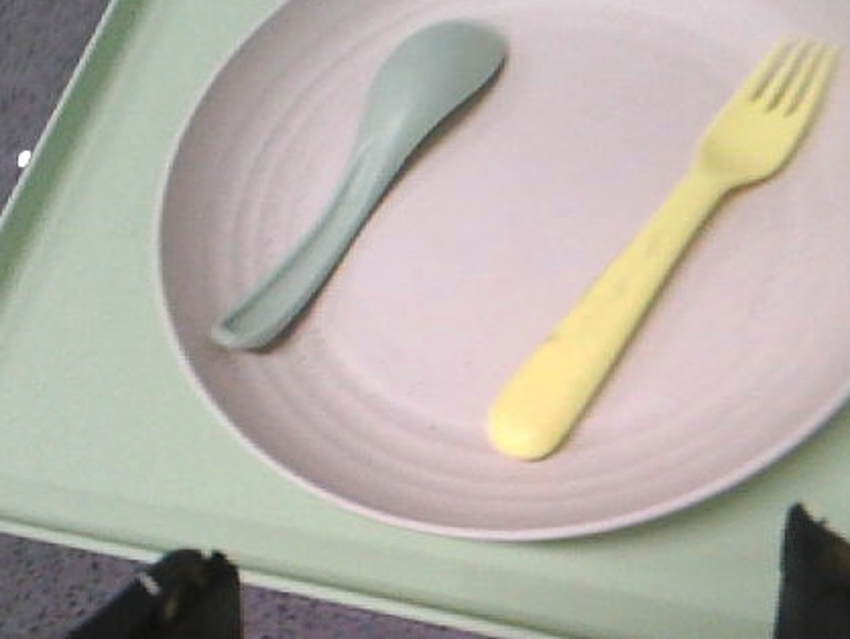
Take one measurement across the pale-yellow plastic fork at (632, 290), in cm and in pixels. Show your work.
Real size ≈ 15.7 cm
Edges: (505, 453), (824, 46)
Apparent size = √((824 - 505)² + (453 - 46)²) = 517 px
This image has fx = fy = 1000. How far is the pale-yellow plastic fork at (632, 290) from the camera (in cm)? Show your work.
Depth = focal length · real size / apparent size = 1000 · 15.7 / 517 = 30.4 cm
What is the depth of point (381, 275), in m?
0.32
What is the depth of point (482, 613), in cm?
26.1
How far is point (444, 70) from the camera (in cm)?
32.6
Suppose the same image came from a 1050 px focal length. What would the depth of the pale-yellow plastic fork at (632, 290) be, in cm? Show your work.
Depth = focal length · real size / apparent size = 1050 · 15.7 / 517 = 31.9 cm
